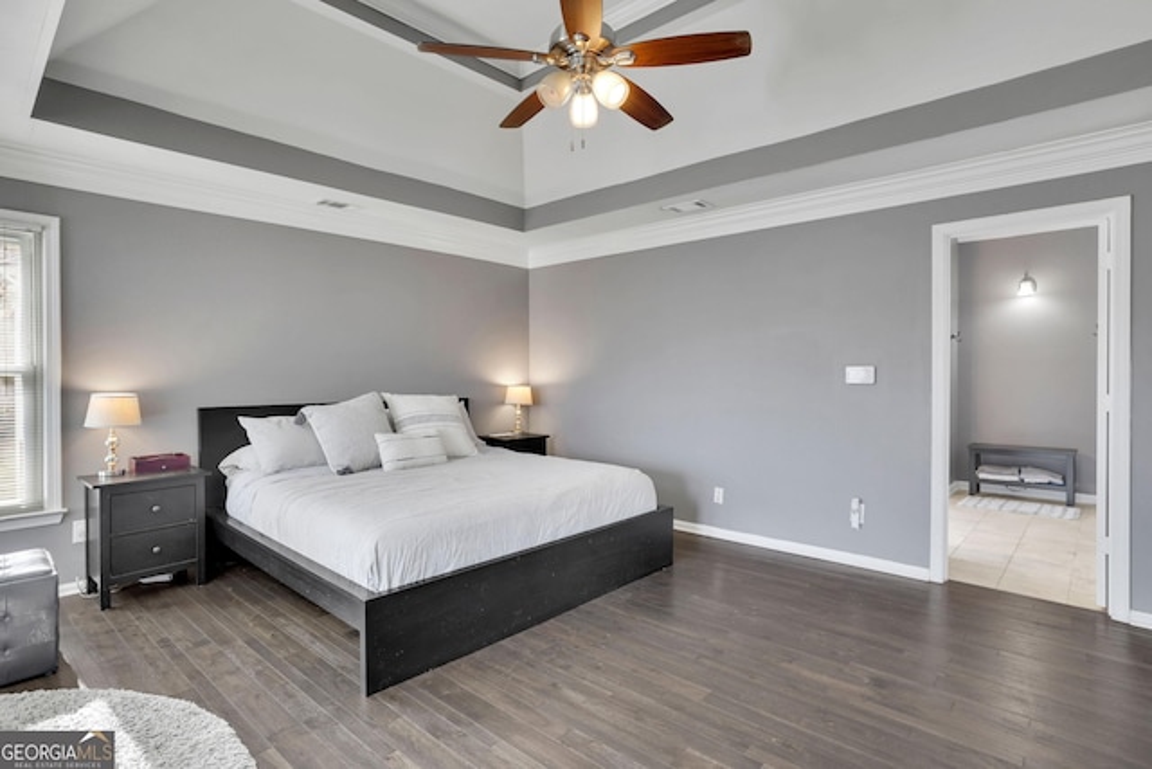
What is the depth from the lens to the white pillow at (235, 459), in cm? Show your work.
Edge pixels: (217, 467), (256, 457)
Actual size across the view ≈ 25.8 cm
Apparent size = √((256 - 217)² + (467 - 457)²) = 40 px
Focal length ≈ 600 px
Depth = focal length · actual size / apparent size = 600 · 25.8 / 40 = 387.0 cm
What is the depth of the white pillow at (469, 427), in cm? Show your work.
Edge pixels: (458, 398), (481, 449)
Actual size across the view ≈ 44.3 cm
Apparent size = √((481 - 458)² + (449 - 398)²) = 56 px
Depth = focal length · actual size / apparent size = 600 · 44.3 / 56 = 474.6 cm
